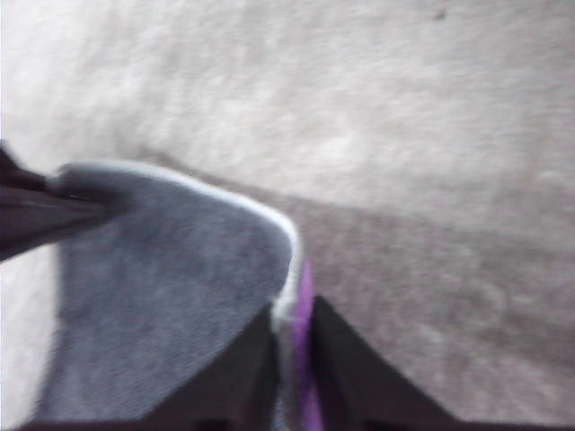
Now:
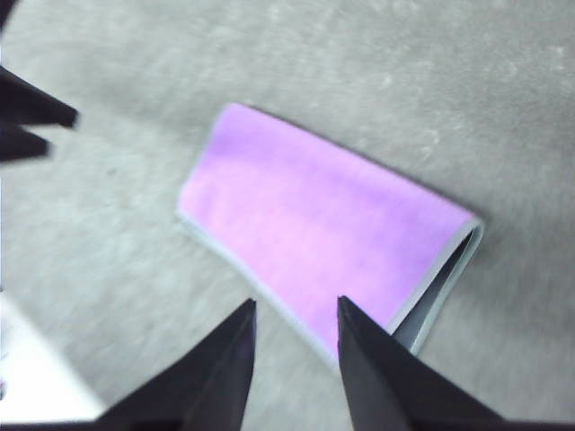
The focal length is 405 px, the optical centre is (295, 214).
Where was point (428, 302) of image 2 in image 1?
out of view
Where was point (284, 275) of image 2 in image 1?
out of view
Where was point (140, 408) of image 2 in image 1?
on the gripper
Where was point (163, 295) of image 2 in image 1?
out of view
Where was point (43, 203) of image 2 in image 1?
out of view
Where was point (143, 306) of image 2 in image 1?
out of view
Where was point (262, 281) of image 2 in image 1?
out of view
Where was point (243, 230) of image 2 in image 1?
out of view
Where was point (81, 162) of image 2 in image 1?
out of view
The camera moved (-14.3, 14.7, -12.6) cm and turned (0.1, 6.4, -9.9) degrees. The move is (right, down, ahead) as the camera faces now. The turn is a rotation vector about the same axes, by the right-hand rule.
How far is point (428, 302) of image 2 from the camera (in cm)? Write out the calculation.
In image 1: out of view, so can't triangulate
Depth ~ 25.0 cm
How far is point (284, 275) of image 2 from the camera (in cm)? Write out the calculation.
In image 1: out of view, so can't triangulate
Depth ~ 30.2 cm
